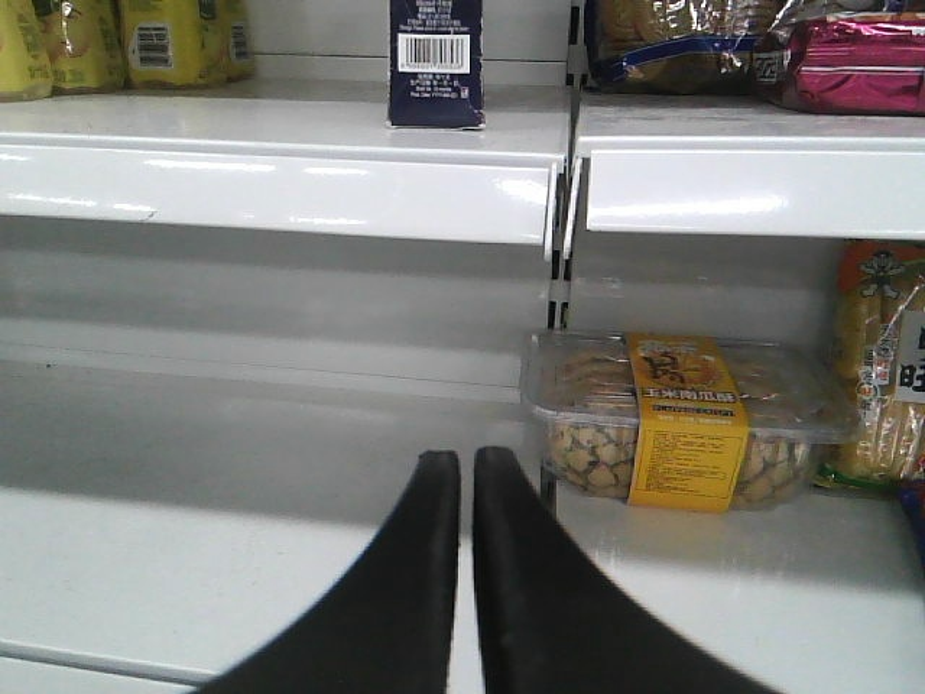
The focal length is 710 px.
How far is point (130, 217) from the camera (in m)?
0.290
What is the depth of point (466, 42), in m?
0.308
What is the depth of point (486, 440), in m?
0.643
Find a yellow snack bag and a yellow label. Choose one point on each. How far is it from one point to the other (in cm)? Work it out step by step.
Yellow snack bag: pixel (171, 36), depth ≈ 48.8 cm
Yellow label: pixel (691, 441), depth ≈ 50.2 cm
Offset across the image ≈ 45.2 cm
Depth offset = 50.2 − 48.8 = 1.4 cm
Total distance = √(offset across the image² + depth offset²) = √(45.2² + 1.4²) = 45.2 cm
